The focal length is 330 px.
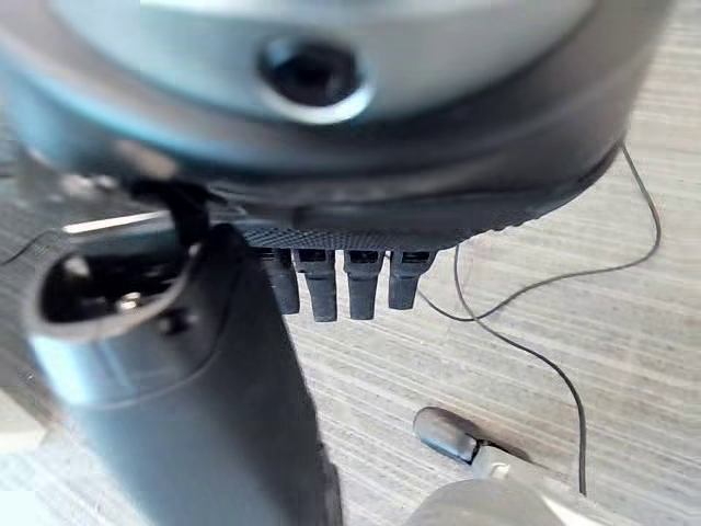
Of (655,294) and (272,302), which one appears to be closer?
(272,302)

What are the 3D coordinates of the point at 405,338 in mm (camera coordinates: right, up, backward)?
(114, -131, -674)

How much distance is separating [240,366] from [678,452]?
74.7 centimetres

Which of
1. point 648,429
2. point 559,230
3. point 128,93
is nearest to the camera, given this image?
point 128,93

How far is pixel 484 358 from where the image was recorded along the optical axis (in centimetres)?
62.5

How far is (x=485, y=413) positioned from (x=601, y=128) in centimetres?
63.8

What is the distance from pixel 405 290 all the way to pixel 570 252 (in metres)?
0.613

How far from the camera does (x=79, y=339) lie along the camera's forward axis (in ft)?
0.154

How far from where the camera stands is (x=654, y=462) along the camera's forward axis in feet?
1.692

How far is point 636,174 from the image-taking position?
646 mm

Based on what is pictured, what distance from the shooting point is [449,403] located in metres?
0.621

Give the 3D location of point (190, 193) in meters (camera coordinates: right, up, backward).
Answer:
(-0.027, 0.014, -0.056)

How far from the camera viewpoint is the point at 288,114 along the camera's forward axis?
0.162ft

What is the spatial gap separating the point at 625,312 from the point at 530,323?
156 millimetres

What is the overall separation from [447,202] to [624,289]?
28.06 inches

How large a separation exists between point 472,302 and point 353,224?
0.638m

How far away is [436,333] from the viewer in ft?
2.166

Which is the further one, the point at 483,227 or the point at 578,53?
the point at 483,227

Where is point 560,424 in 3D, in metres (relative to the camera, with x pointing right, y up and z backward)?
(0.358, -0.256, -0.564)

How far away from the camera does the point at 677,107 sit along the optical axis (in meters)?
0.659

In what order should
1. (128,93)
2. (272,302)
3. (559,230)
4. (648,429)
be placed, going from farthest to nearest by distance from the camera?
(559,230)
(648,429)
(272,302)
(128,93)

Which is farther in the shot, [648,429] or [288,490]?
[648,429]

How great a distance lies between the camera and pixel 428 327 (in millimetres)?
667
